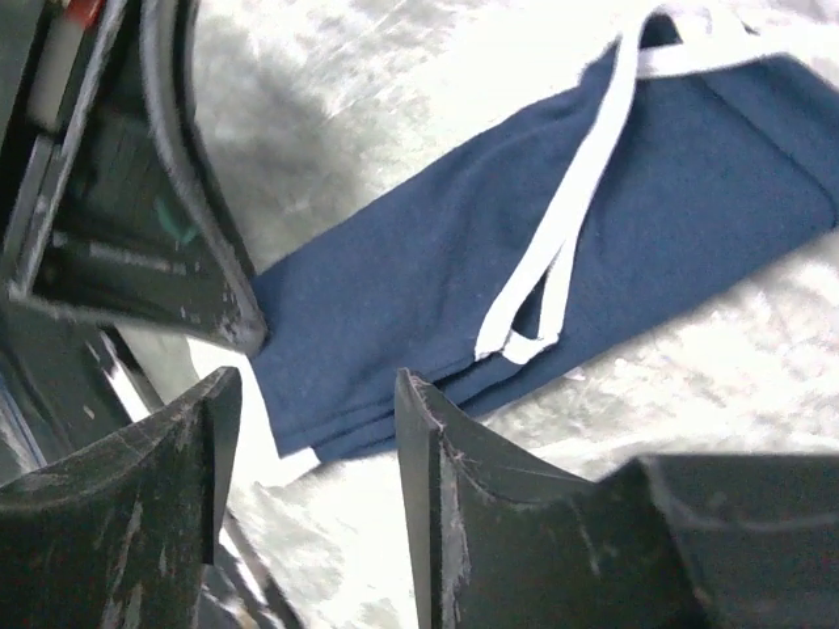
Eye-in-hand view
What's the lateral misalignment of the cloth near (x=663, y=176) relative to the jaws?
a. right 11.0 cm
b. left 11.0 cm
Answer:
a.
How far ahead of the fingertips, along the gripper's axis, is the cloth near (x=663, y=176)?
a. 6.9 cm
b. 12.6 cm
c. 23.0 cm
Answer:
a.
